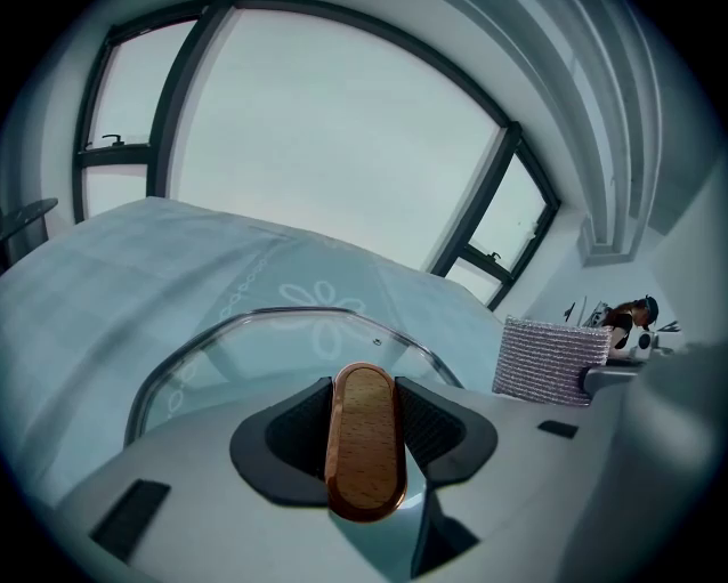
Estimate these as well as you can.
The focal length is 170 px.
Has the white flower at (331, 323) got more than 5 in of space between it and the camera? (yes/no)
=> yes
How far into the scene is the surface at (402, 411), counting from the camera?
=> 3.4 in or so.
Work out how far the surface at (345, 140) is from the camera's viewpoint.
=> Depth: 25.2 in.
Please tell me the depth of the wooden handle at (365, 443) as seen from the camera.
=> Approximately 2.7 in.
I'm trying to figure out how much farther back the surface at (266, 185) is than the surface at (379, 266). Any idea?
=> 6.7 in, approximately.
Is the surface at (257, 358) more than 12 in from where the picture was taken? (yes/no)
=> no
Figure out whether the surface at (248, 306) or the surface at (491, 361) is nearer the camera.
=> Pretty sure it's the surface at (248, 306).
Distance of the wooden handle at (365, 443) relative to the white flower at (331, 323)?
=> The distance is about 6.8 in.
